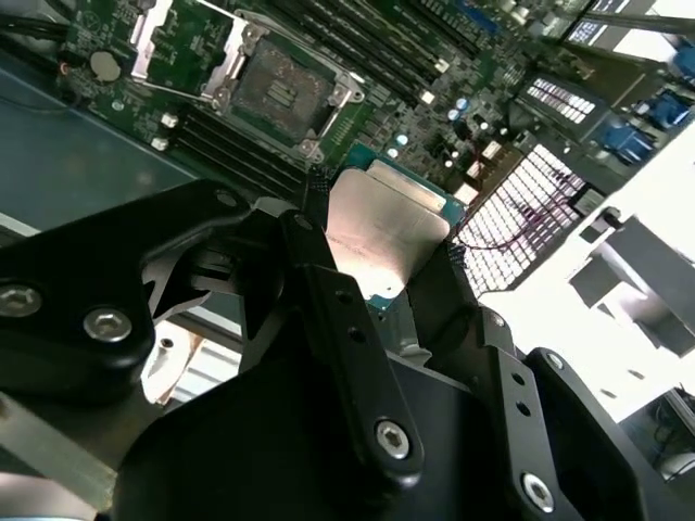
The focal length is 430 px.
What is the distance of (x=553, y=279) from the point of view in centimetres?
21.4

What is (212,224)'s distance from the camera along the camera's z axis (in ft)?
0.31

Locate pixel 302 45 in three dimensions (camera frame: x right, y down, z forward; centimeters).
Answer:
(-2.9, -14.4, 29.0)

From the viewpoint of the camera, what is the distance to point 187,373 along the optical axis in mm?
500

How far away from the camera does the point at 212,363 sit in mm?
491

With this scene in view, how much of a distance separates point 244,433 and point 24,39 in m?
0.38

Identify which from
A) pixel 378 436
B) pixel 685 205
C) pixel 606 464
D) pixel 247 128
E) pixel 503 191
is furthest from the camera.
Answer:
pixel 685 205

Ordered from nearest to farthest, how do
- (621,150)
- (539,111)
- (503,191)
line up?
(621,150) → (539,111) → (503,191)

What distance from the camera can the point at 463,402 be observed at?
0.279 ft

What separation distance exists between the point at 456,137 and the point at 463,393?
0.891 feet

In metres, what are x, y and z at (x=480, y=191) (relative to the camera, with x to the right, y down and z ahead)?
(0.101, -0.050, 0.324)

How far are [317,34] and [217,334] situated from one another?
208 millimetres

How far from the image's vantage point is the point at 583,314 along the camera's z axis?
17.49 inches

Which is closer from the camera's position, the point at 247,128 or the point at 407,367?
the point at 407,367

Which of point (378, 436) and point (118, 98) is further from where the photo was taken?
point (118, 98)

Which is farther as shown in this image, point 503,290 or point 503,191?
point 503,191

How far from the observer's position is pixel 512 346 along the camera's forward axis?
4.29 inches

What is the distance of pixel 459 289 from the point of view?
0.13 m

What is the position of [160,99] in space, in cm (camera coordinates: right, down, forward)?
(-13.6, -11.7, 31.4)

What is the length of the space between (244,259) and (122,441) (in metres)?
0.05

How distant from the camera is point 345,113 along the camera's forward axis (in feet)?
1.04

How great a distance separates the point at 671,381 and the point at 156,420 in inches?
23.86

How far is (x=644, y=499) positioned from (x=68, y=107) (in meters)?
0.38
